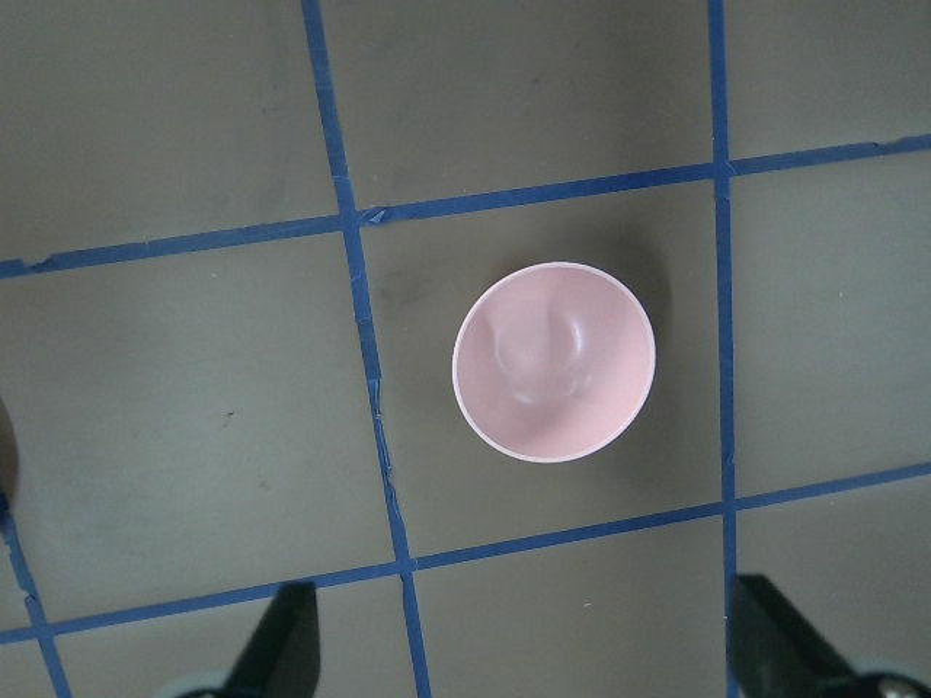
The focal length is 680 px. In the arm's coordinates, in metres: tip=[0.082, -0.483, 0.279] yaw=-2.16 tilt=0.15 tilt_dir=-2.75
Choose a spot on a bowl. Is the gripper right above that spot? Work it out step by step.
Bowl: pixel (554, 355)
Where the gripper would land: (436, 362)
Gap right in the image ≈ 0.076 m
Gap up in the image ≈ 0.001 m
Image right, in the arm's axes = (cos(yaw), sin(yaw)) = (cos(-2.16), sin(-2.16)) = (-0.556, -0.831)
Image up, in the arm's axes = (-sin(yaw), cos(yaw)) = (0.831, -0.556)
Move = gap right × image right + gap up × image up = 0.076 × (-0.556, -0.831) + 0.001 × (0.831, -0.556) = (-0.041, -0.064) m
Target = tip + move = (0.082, -0.483) + (-0.041, -0.064) = (0.041, -0.547) m
Distance to move = √((-0.041)² + (-0.064)²) = 0.076 m
Lined up (within 0.02 m)? 0.076 ≥ 0.02, so no
